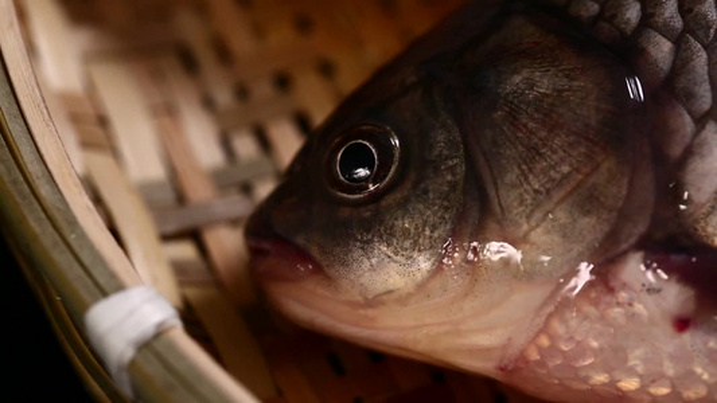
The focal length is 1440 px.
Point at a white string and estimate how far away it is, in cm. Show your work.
Location: (127, 328)
Opposite edges: (104, 362), (154, 289)
Size in pixels = √((154 - 104)² + (362 - 289)²) = 88 px
True size ≈ 1.6 cm
Depth = focal length × true size / size in pixels = 1440 × 1.6 / 88 = 26.2 cm
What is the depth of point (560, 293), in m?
0.29
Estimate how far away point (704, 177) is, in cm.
28.6
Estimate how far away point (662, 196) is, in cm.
28.9
